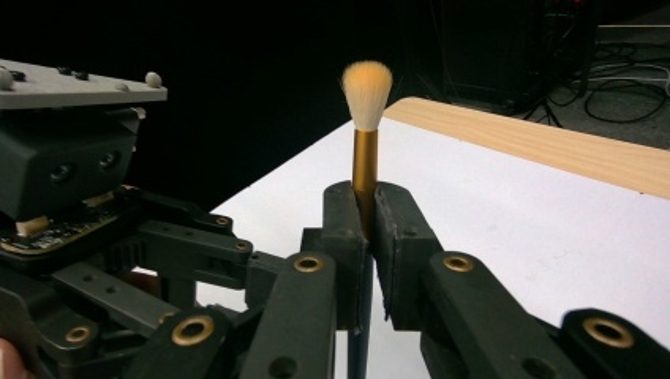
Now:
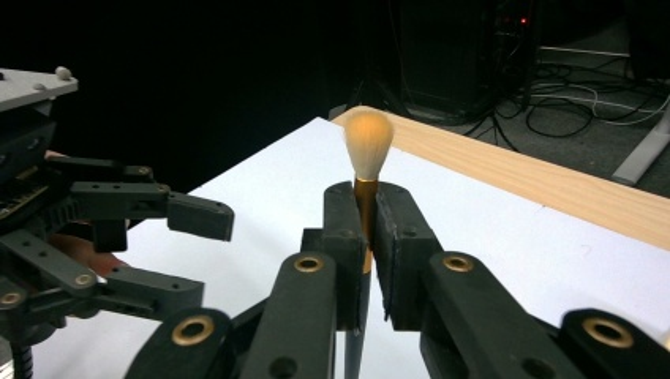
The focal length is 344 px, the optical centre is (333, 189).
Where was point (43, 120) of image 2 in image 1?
moved
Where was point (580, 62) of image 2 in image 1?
[647, 38]
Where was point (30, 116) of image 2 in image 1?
moved
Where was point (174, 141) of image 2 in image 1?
[219, 145]
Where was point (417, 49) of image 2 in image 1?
[460, 39]
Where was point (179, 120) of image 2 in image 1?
[223, 125]
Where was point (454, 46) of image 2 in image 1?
[500, 32]
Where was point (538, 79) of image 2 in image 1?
[596, 61]
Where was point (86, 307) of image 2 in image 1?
moved
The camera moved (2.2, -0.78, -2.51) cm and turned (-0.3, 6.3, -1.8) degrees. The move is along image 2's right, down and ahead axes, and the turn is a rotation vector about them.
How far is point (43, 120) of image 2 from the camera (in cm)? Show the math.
In image 1: it moved, so can't triangulate
Estimated depth: about 17.6 cm
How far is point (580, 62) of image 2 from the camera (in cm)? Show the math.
In image 1: (647, 38)
Lens distortion: small
Without the rotation = (647, 38) rotated by (0.3, -6.3, 1.8) degrees = (588, 58)
Disparity in x = 588 - 580 = 8 px, too small to triangulate
Estimated depth: about 187.6 cm
